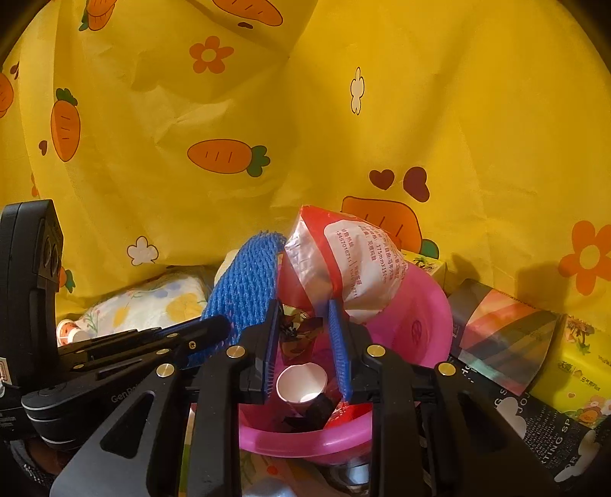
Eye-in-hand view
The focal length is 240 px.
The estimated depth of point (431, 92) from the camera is 18.9 cm.
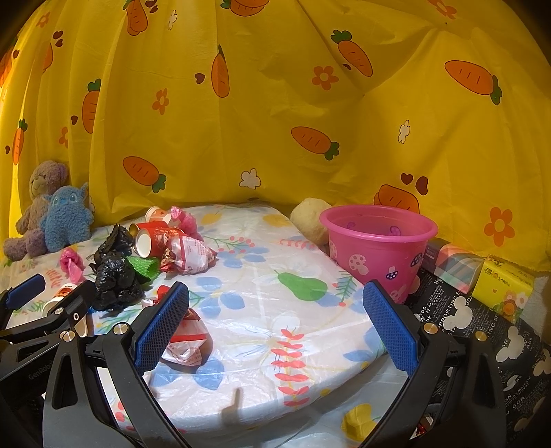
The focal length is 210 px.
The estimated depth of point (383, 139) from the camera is 55.0 cm.
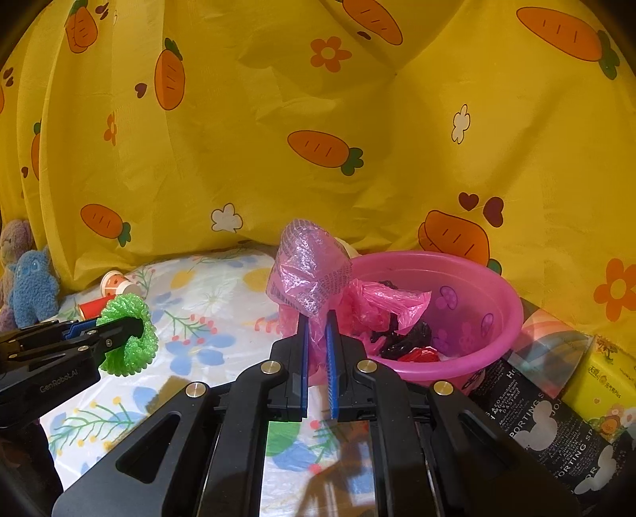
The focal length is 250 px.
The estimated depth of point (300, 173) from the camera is 52.2 cm.
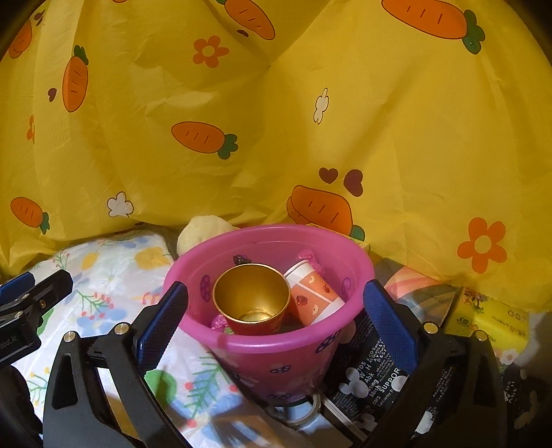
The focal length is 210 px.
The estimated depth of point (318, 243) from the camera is 31.7 cm.
